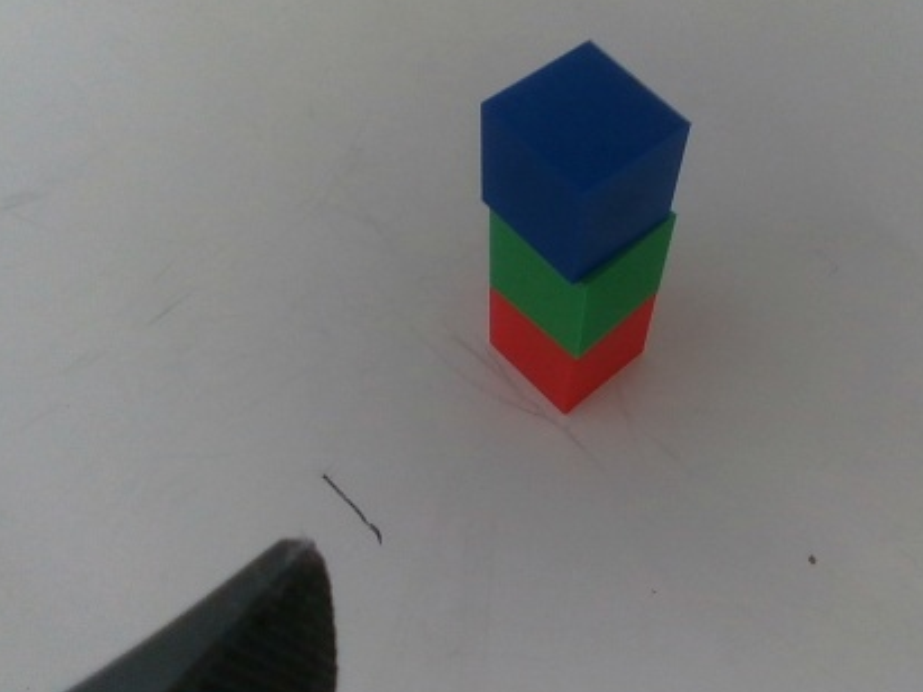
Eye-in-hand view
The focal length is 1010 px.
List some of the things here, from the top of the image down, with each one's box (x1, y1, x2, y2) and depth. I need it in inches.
- blue cube: [481, 43, 689, 281]; 12.6 in
- green cube: [490, 211, 676, 357]; 14.6 in

